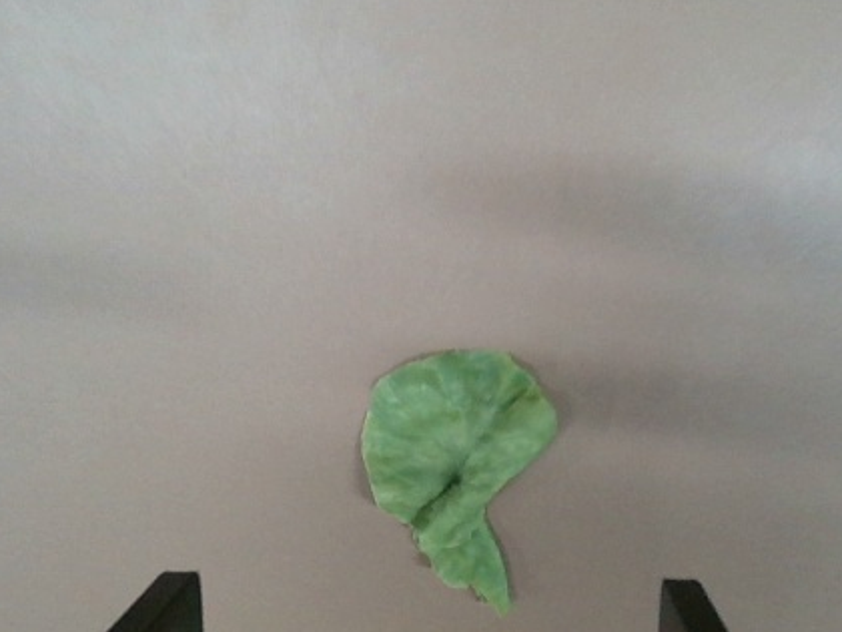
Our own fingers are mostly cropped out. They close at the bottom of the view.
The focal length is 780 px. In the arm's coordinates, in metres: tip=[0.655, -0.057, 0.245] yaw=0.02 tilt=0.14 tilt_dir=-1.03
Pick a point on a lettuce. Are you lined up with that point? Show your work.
Lettuce: pixel (452, 462)
Spot straight below the gripper: (429, 345)
Error right in the picture ≈ 0.011 m
Error up in the picture ≈ -0.062 m
Picture right, in the arm's axes = (cos(yaw), sin(yaw)) = (cos(0.02), sin(0.02)) = (1.000, 0.020)
Picture up, in the arm's axes = (-sin(yaw), cos(yaw)) = (-0.020, 1.000)
Move = error right * picture right + error up * picture up = 0.011 * (1.000, 0.020) + (-0.062) * (-0.020, 1.000) = (0.012, -0.062) m
Goal = tip + move = (0.655, -0.057) + (0.012, -0.062) = (0.667, -0.119) m
Distance to move = sqrt(0.012^2 + (-0.062)^2) = 0.063 m
Lined up (within 0.02 m)? 0.063 >= 0.02, so no
